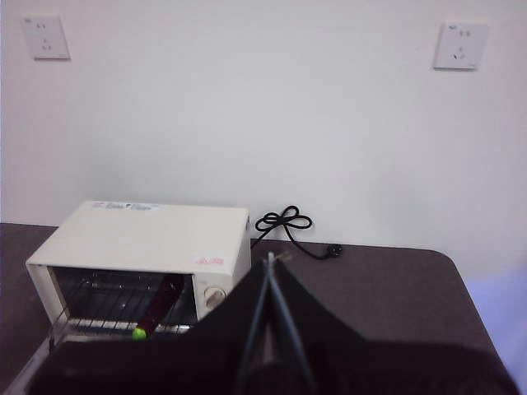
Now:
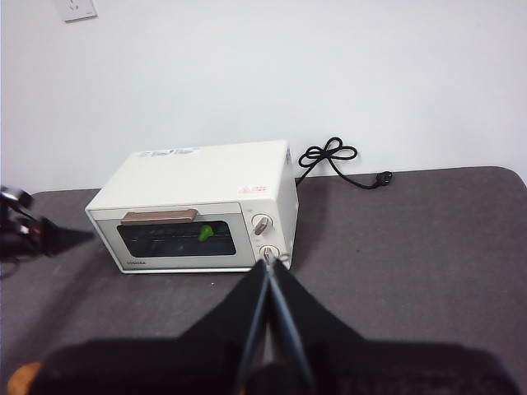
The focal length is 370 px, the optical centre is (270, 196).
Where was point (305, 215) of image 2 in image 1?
hidden
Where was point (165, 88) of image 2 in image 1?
[131, 137]
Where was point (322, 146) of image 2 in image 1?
[279, 213]
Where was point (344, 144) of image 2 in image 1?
[300, 213]
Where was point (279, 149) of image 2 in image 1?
[240, 220]
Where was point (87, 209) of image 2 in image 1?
[28, 263]
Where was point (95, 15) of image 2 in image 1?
[68, 58]
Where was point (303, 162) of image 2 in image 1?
[260, 226]
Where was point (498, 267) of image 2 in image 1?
hidden
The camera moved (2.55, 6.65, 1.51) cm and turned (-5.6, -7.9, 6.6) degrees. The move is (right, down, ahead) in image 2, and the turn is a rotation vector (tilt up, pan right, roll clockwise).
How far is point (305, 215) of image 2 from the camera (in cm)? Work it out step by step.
Match in image 1: hidden, so can't triangulate
Depth ≈ 89.1 cm
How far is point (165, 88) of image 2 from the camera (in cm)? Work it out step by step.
Match in image 1: (131, 137)
Lens distortion: small
With the camera's turn undone = (131, 137) rotated by (5.6, 7.9, -6.6) degrees = (177, 116)
Parallax in y = 116 - 88 = 28 px
Pixels from centre = 116 - 196 = -80 px
Depth = (focal length * move down - pixels from centre * move ahead) / parallax = (370 * 6.65 - (-80) * 1.51) / 28 = (2460.5 - (-120.8)) / 28 = 2581.3 / 28 = 92.2 cm
